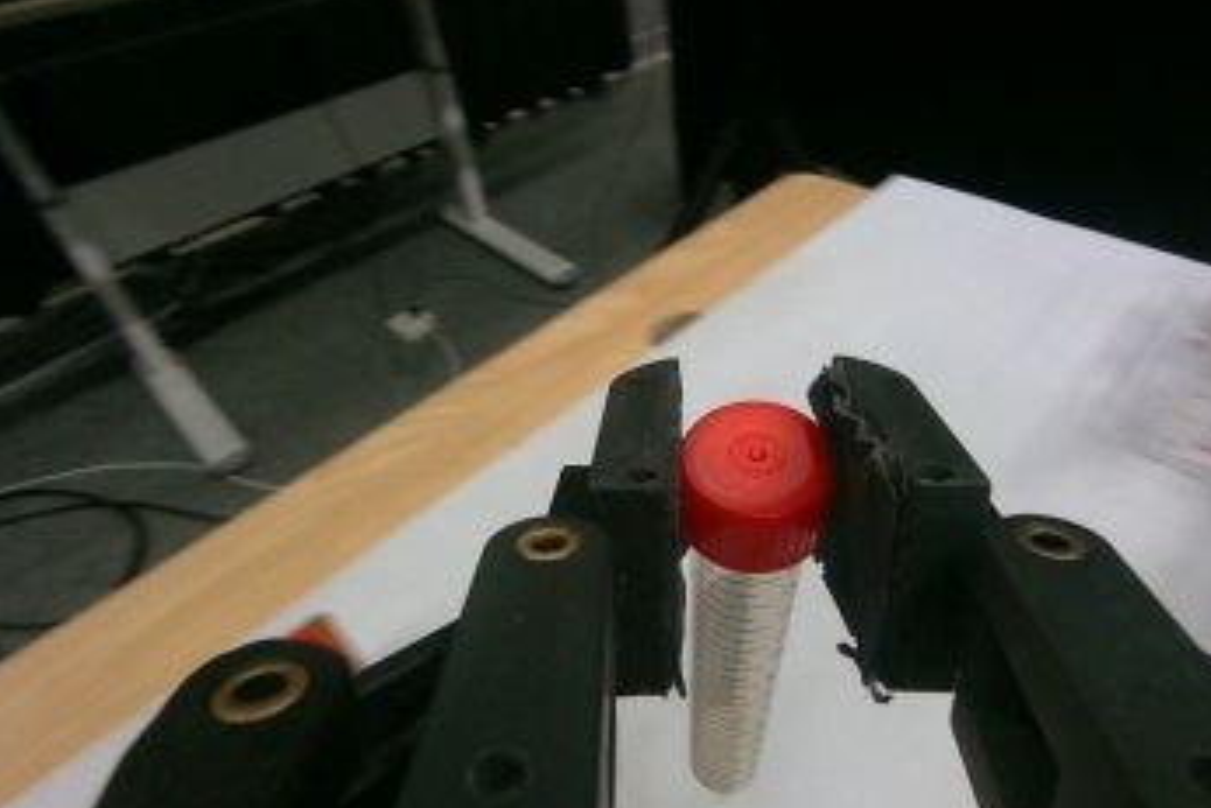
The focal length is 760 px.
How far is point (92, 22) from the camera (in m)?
1.338
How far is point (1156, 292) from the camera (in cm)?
48.6
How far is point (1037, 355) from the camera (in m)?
0.447
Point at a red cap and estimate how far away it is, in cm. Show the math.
Pixel: (757, 477)
Edge pixels: (756, 404), (756, 571)
Apparent size = 571 - 404 = 167 px
True size ~ 2.1 cm
Depth = focal length * true size / apparent size = 760 * 2.1 / 167 = 9.6 cm
